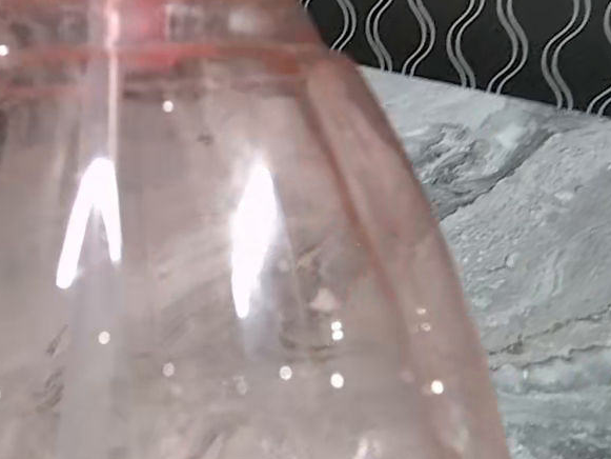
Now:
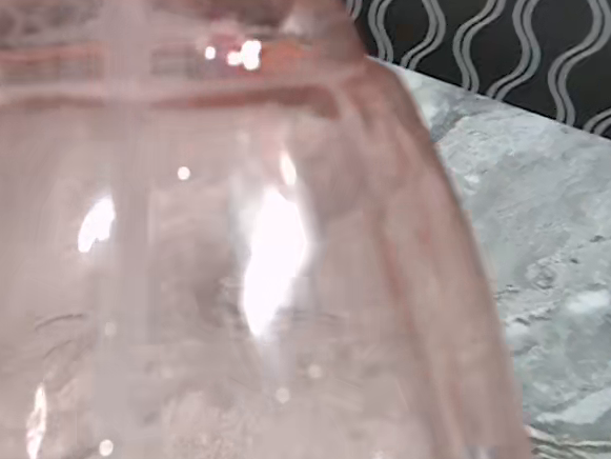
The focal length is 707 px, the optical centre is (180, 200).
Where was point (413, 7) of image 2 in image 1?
[492, 30]
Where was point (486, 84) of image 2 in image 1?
[582, 100]
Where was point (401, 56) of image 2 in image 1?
[486, 81]
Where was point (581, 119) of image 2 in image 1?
out of view
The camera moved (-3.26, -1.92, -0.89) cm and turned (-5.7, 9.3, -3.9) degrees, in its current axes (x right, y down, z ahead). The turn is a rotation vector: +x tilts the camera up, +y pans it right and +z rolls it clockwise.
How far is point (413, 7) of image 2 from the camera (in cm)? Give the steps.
In image 1: (492, 30)
Lens distortion: small, but non-square pixels can throw off triangulation
Depth by eye ≈ 63.9 cm
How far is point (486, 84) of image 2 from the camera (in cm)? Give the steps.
In image 1: (582, 100)
Lens distortion: small, but non-square pixels can throw off triangulation
Depth by eye ≈ 62.6 cm
